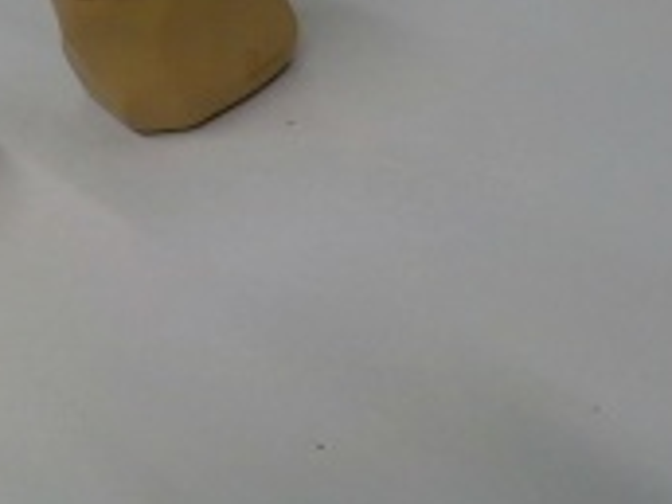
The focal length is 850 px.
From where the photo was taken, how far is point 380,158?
276 mm

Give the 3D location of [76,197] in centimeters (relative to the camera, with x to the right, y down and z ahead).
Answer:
(-8.8, -1.8, 27.9)

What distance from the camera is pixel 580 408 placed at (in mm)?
208

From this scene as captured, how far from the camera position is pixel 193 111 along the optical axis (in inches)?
11.45

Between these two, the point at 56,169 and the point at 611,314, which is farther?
the point at 56,169

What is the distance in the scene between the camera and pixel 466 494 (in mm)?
196

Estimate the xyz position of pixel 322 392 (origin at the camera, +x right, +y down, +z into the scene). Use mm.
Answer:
(-4, 36, 217)

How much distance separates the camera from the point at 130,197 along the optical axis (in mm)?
276

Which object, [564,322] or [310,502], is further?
[564,322]

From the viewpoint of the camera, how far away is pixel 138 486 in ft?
0.669

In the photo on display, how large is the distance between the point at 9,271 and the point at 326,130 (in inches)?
4.47

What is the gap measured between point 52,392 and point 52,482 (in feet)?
0.090

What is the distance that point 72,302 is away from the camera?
0.807 feet

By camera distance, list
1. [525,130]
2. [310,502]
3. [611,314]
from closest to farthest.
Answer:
1. [310,502]
2. [611,314]
3. [525,130]

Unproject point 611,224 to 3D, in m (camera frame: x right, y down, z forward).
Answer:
(0.075, -0.008, 0.247)

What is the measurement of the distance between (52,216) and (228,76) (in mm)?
77

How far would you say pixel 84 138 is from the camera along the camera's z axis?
0.299 metres

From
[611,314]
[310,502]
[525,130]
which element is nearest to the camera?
[310,502]

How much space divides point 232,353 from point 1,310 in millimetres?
76

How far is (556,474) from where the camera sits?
0.197 m

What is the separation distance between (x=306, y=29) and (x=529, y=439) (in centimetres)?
19.1

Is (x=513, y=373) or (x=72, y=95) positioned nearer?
(x=513, y=373)

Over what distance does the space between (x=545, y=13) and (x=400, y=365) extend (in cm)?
16.4
